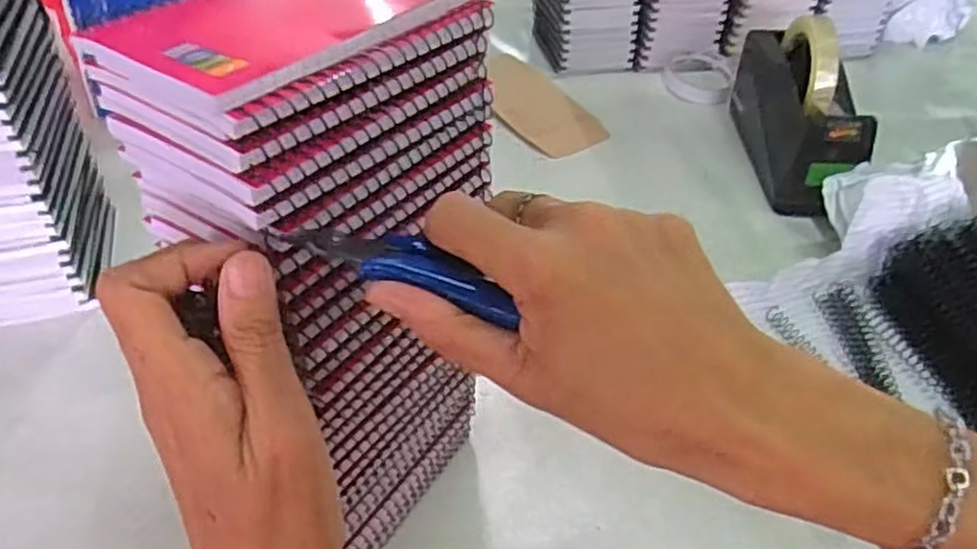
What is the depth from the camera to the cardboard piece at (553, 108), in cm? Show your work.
Edges: (490, 52), (599, 143)
Physical size across the line of sight ≈ 15.5 cm
Size in the image = sqrt((599 - 490)^2 + (143 - 52)^2) = 142 px
Focal length ≈ 740 px
Depth = focal length * physical size / size in the image = 740 * 15.5 / 142 = 80.8 cm
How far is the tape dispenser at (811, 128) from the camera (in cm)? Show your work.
Edges: (746, 35), (824, 212)
Physical size across the line of sight ≈ 17.8 cm
Size in the image = sqrt((824 - 746)^2 + (212 - 35)^2) = 193 px
Depth = focal length * physical size / size in the image = 740 * 17.8 / 193 = 68.2 cm
